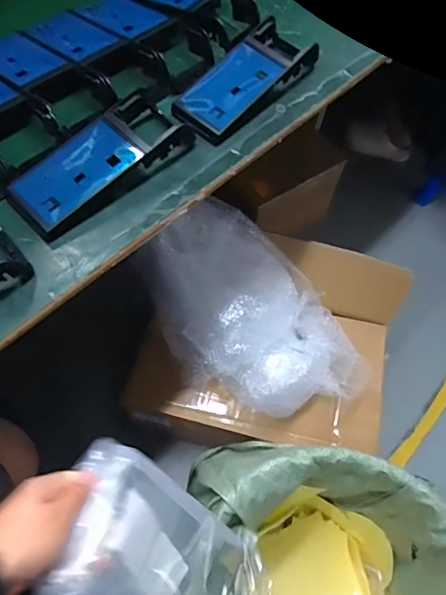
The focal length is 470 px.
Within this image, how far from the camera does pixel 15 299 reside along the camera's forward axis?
0.47 metres

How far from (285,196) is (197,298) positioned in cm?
46.8

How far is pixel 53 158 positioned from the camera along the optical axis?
0.53m

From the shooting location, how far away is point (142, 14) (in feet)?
2.16

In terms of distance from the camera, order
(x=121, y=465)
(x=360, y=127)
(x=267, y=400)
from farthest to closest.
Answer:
(x=360, y=127) > (x=267, y=400) > (x=121, y=465)

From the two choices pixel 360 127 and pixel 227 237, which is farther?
pixel 360 127

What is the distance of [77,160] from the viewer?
0.52 meters

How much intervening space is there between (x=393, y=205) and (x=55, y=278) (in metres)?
1.54

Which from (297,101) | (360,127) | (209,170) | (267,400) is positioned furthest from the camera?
(360,127)

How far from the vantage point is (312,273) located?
38.27 inches

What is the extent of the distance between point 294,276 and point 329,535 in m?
0.52

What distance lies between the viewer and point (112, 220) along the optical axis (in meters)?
0.52

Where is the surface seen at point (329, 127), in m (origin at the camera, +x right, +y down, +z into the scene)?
(0.379, -0.601, 1.675)

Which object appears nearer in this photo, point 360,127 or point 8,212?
point 8,212

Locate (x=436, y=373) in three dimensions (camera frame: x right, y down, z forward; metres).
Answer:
(0.561, 0.199, 1.241)

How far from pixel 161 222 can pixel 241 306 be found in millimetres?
335

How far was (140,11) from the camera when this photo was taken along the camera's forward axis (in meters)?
0.66

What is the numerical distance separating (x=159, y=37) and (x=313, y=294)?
20.60 inches

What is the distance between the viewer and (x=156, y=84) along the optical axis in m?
0.64

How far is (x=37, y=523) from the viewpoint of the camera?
1.270ft

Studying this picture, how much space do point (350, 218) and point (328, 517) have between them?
1.17 metres

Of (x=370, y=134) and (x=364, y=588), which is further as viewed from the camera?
(x=370, y=134)

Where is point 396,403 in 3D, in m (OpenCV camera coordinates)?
(0.449, 0.275, 1.224)
